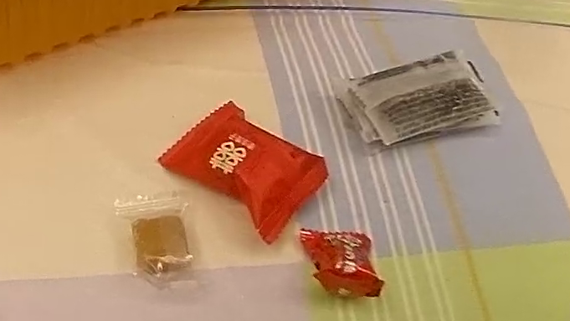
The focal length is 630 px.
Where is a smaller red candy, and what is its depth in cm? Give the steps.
Location: (341, 255)
Opposite edges: (338, 295), (342, 231)
Span in pixels = √((342 − 338)² + (295 − 231)²) = 64 px
Real span ≈ 2.7 cm
Distance = focal length × real span / span in pixels = 630 × 2.7 / 64 = 26.6 cm
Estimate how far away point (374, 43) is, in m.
0.348
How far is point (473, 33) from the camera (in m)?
0.362
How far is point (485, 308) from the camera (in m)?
0.250
